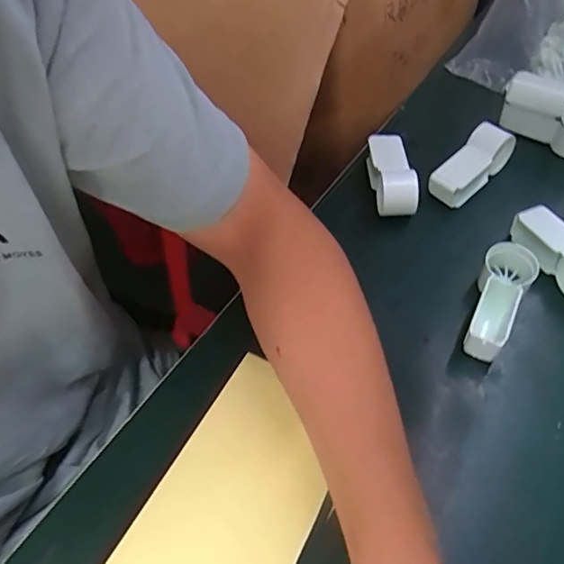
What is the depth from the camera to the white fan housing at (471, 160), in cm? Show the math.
Edges: (505, 130), (439, 200)
True size parallel to the image plane ≈ 9.1 cm
Size in the image = sqrt((505 - 439)^2 + (200 - 130)^2) = 96 px
Focal length ≈ 510 px
Distance from the camera = focal length * true size / size in the image = 510 * 9.1 / 96 = 48.3 cm
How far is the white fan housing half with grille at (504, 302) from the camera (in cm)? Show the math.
Edges: (521, 244), (467, 355)
True size parallel to the image plane ≈ 9.5 cm
Size in the image = sqrt((521 - 467)^2 + (355 - 244)^2) = 123 px
Distance from the camera = focal length * true size / size in the image = 510 * 9.5 / 123 = 39.4 cm
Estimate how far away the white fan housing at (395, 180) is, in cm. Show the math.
Edges: (385, 134), (400, 216)
True size parallel to the image plane ≈ 7.7 cm
Size in the image = sqrt((400 - 385)^2 + (216 - 134)^2) = 83 px
Distance from the camera = focal length * true size / size in the image = 510 * 7.7 / 83 = 47.3 cm
